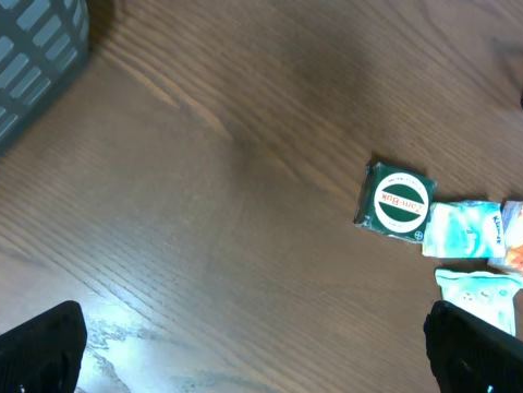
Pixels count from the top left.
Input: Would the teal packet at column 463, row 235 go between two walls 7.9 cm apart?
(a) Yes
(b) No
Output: a
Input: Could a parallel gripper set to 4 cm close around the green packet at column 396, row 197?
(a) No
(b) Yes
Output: a
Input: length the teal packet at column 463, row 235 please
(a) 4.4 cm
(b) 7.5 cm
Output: b
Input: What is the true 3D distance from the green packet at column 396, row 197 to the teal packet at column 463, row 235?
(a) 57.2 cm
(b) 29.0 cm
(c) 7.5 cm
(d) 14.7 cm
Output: c
